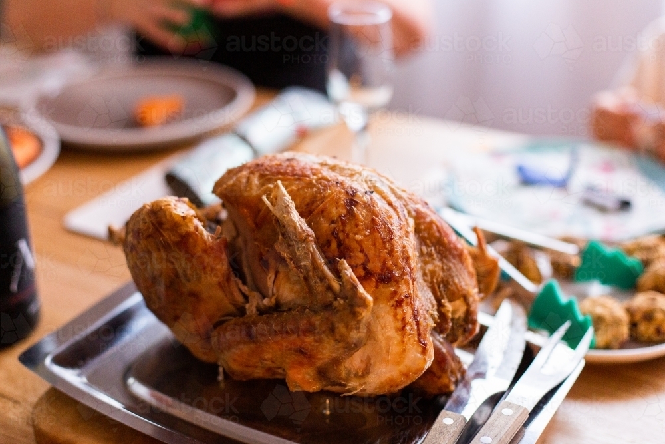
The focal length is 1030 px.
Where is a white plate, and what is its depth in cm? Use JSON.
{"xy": [132, 83], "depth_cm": 147.8}
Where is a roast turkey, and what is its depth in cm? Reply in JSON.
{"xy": [310, 278], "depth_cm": 81.9}
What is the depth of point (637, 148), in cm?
128.0
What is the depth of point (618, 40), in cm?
210.8
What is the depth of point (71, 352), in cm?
93.4
